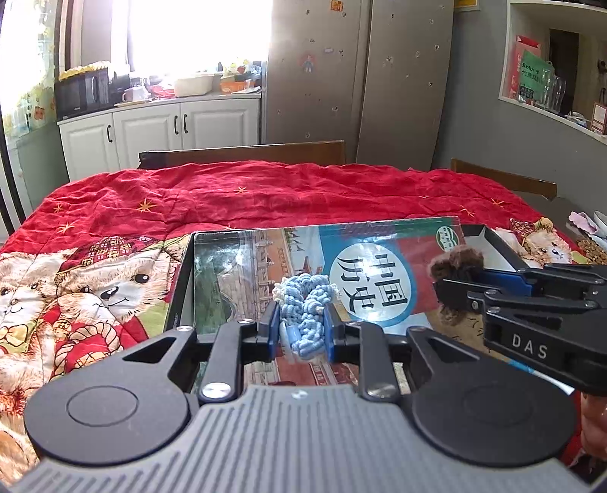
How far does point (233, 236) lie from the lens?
0.228m

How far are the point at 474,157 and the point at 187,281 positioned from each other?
138.1 cm

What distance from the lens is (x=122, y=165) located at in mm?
1441

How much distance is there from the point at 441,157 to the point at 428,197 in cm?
117.9

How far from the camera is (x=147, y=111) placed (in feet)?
4.305

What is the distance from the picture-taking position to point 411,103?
119.1 centimetres

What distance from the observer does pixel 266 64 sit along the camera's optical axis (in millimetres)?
1022

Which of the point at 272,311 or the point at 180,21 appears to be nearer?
the point at 272,311

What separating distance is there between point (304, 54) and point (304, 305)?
47.13 inches

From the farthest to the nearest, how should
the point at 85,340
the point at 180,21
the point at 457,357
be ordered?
1. the point at 180,21
2. the point at 85,340
3. the point at 457,357

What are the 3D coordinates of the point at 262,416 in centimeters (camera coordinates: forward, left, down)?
(5.3, 0.8, 3.8)

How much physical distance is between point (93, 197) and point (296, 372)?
388mm

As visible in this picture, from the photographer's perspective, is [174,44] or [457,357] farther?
[174,44]

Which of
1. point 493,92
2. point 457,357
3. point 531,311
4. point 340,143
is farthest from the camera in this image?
point 493,92

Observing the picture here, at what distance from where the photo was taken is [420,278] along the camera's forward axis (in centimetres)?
23.3

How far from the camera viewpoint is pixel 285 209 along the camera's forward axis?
0.347 meters

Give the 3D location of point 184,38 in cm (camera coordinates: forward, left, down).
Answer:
(146.1, 80.4, -140.0)

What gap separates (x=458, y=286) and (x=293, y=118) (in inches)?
46.20

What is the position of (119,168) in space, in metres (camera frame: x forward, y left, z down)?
(1.447, 1.120, -0.451)

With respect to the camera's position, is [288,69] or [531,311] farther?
[288,69]

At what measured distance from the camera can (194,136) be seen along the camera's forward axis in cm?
145.3

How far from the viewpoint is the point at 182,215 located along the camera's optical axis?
0.317 metres

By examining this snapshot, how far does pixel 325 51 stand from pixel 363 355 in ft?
4.159
